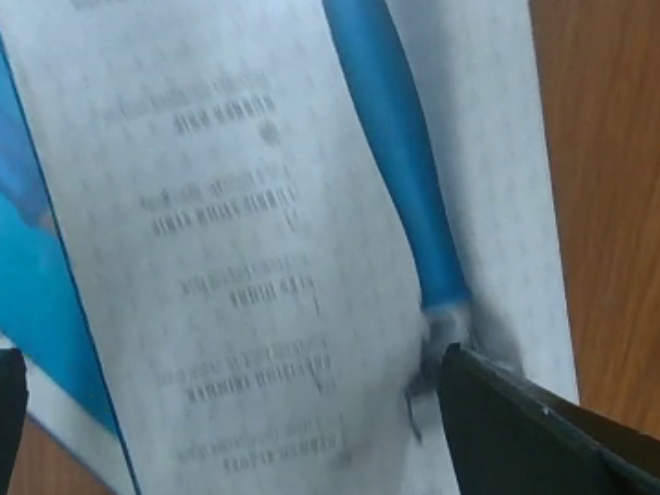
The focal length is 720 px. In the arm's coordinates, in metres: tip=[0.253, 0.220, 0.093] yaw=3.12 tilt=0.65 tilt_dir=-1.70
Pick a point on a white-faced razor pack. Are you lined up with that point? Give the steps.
White-faced razor pack: pixel (259, 248)
Spot straight below the gripper: (225, 341)
Error right in the image ≈ 0.008 m
Error up in the image ≈ 0.021 m
Image right, in the arm's axes = (cos(yaw), sin(yaw)) = (cos(3.12), sin(3.12)) = (-1.000, 0.022)
Image up, in the arm's axes = (-sin(yaw), cos(yaw)) = (-0.022, -1.000)
Move = error right · image right + error up · image up = 0.008 · (-1.000, 0.022) + 0.021 · (-0.022, -1.000) = (-0.008, -0.021) m
Target = tip + move = (0.253, 0.220) + (-0.008, -0.021) = (0.245, 0.199) m
Length of the move = √((-0.008)² + (-0.021)²) = 0.022 m
Lined up (within 0.02 m)? 0.022 ≥ 0.02, so no
